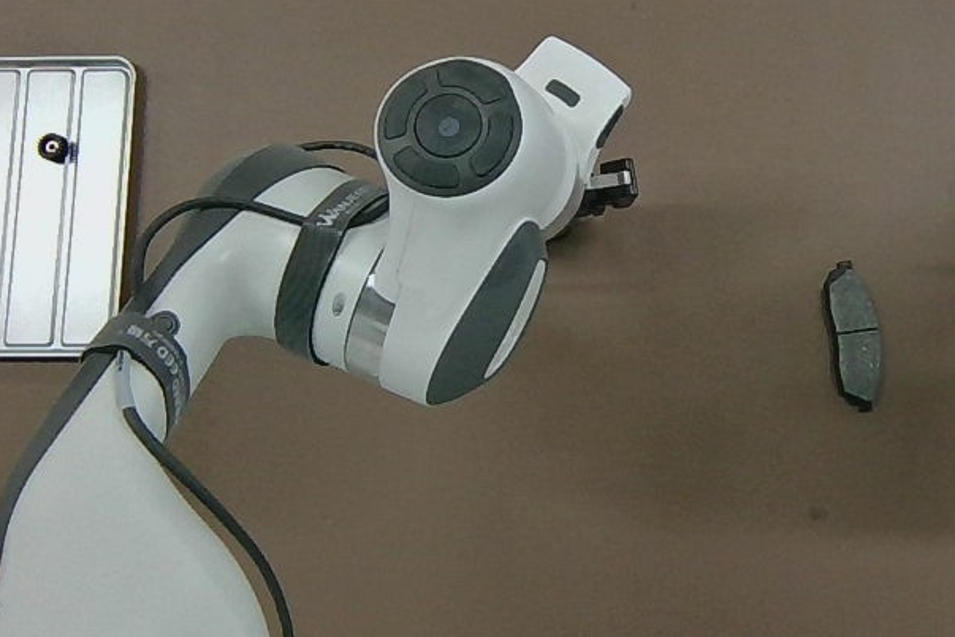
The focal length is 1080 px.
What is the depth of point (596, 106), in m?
0.666
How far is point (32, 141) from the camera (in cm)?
87.9
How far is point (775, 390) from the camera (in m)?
0.861
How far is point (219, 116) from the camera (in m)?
0.887
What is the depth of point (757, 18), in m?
0.899
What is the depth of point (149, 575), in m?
0.401
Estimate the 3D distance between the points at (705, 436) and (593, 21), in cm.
35.0
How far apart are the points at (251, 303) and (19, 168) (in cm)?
43.7
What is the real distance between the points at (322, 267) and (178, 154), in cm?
40.3
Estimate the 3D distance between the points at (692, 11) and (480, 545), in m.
0.461
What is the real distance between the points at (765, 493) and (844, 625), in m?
0.118
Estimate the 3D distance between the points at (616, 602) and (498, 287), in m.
0.398
